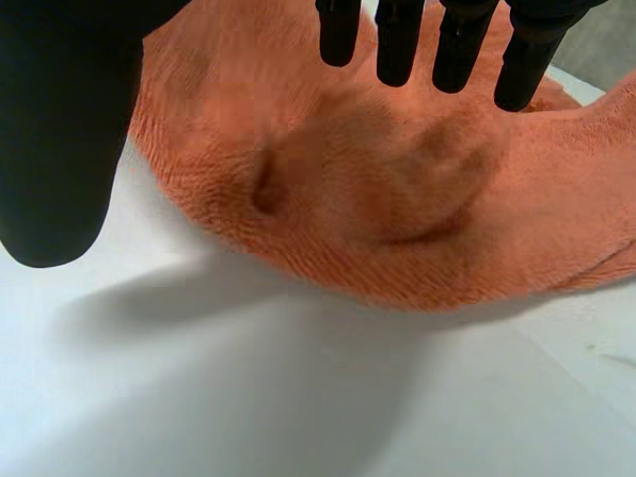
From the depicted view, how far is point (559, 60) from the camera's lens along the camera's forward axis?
594mm

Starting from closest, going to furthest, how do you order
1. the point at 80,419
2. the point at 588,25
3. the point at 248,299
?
the point at 80,419 → the point at 248,299 → the point at 588,25

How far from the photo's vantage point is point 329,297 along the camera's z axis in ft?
0.56

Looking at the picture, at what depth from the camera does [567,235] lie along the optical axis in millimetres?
197

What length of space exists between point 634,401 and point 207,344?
161 millimetres

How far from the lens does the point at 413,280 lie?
0.574 ft

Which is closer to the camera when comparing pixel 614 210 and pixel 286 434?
pixel 286 434

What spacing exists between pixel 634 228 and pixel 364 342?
0.15 m

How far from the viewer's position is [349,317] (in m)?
0.16

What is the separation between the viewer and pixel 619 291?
20.0cm

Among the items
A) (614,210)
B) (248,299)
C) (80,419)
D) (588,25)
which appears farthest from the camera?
(588,25)

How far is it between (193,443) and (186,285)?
0.06 meters

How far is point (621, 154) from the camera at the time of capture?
253 millimetres

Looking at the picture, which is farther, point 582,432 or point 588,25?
point 588,25

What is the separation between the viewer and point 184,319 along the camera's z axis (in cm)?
15.4

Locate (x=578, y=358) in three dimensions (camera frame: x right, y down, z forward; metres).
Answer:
(0.104, 0.048, 0.167)

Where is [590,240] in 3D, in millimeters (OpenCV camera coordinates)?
(129, 1, 196)

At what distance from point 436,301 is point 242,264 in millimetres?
81

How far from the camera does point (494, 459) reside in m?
0.14

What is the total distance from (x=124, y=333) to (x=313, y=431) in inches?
2.90

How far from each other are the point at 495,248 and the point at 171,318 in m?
0.14

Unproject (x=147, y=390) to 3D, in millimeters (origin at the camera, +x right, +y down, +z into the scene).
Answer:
(-55, 49, 136)

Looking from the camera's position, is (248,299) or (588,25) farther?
(588,25)
